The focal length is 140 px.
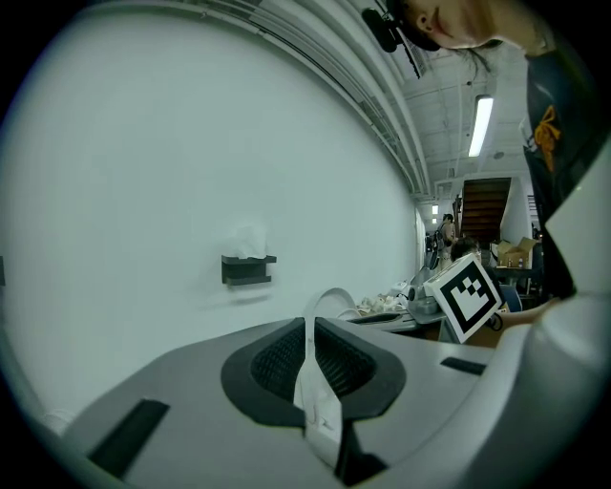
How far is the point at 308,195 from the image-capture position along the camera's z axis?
73.7cm

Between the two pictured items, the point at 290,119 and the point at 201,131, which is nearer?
the point at 201,131

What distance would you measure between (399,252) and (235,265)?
242.6 cm

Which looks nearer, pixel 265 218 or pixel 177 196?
pixel 177 196

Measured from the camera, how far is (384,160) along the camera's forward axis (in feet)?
5.72

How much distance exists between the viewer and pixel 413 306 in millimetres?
158

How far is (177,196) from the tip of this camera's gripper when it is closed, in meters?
0.52

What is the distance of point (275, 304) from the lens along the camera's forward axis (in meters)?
0.60

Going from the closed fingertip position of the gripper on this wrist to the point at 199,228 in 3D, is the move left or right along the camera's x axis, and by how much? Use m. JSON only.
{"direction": "left", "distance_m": 0.358}

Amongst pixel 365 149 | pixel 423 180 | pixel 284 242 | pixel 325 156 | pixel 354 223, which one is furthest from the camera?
pixel 423 180

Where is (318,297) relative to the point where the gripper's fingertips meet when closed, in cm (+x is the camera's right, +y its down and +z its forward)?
(3.5, 14.6, 42.0)

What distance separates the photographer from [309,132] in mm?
743

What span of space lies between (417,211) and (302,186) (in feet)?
15.88

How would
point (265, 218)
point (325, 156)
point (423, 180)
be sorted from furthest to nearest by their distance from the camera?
point (423, 180)
point (325, 156)
point (265, 218)

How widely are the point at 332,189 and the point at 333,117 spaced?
0.67 m

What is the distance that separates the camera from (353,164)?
3.603 ft

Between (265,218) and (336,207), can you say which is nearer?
(265,218)

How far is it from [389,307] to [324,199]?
0.99 meters

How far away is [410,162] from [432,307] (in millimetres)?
2738

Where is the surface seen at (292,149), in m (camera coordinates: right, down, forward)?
(-0.075, -0.493, 0.660)

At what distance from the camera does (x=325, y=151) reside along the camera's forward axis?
838mm

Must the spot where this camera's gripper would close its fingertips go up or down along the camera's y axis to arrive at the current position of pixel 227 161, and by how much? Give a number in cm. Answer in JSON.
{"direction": "up", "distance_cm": 36.3}

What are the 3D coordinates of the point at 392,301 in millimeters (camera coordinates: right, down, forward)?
(776, 510, 1150)

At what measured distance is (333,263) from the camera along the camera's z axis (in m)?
0.88

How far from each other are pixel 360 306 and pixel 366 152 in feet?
4.95

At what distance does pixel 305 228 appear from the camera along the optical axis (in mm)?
726

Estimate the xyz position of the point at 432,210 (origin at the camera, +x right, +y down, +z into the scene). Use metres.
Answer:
(4.392, -1.212, 4.035)
